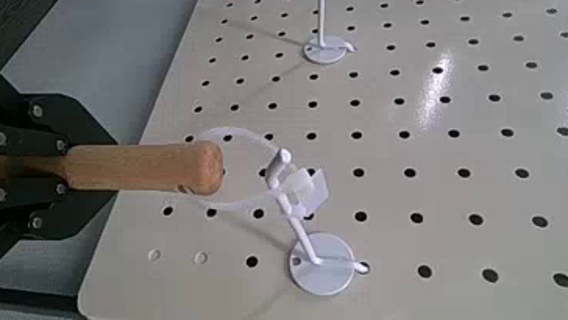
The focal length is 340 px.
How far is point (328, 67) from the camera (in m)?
0.259
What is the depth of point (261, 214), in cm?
19.8
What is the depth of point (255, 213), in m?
0.199
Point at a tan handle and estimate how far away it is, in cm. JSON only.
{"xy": [170, 167], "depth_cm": 10.5}
